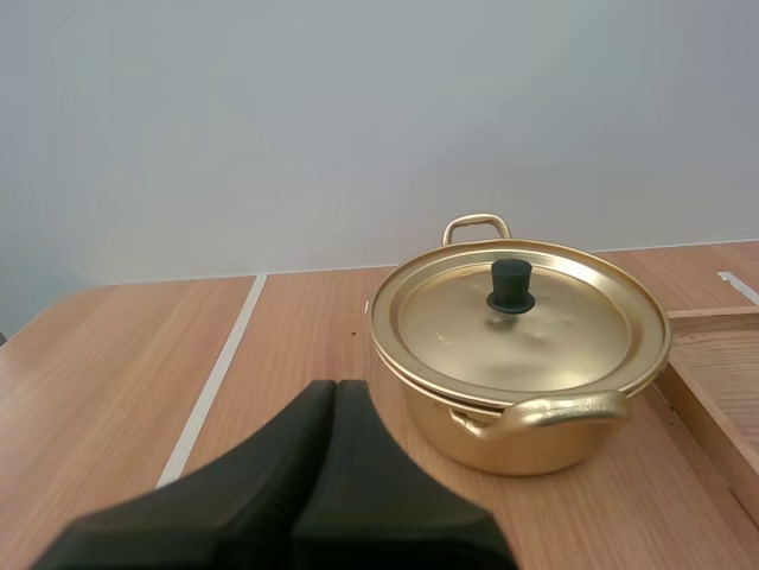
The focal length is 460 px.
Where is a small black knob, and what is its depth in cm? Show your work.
Position in the image: (512, 286)
Opposite edges: (510, 258), (510, 314)
Size in the image = 314 − 258 = 56 px
True size ≈ 3.3 cm
Depth = focal length × true size / size in the image = 460 × 3.3 / 56 = 27.1 cm
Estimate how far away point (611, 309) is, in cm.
27.0
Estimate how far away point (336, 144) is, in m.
0.420
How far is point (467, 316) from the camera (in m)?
0.267
